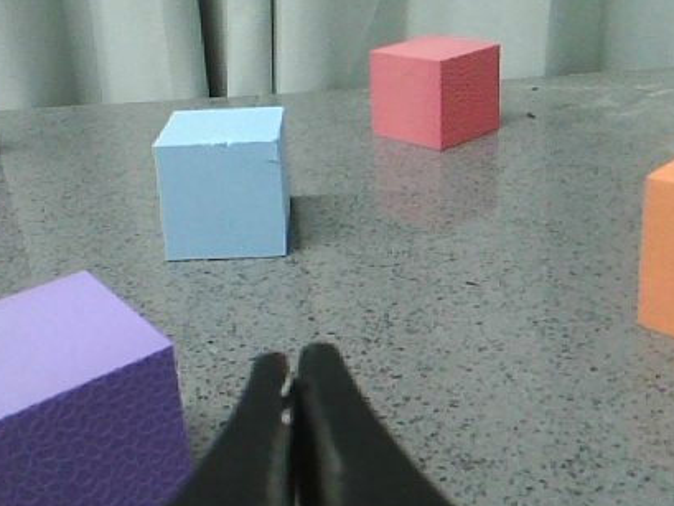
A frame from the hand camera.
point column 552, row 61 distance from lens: 69 centimetres
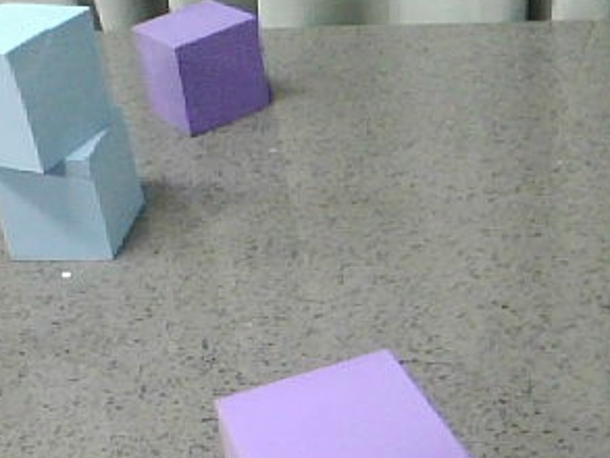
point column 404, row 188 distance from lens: 56 centimetres
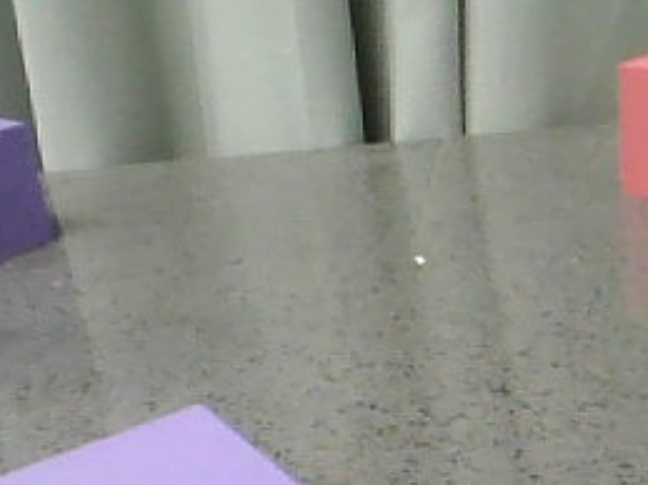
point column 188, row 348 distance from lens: 45 centimetres
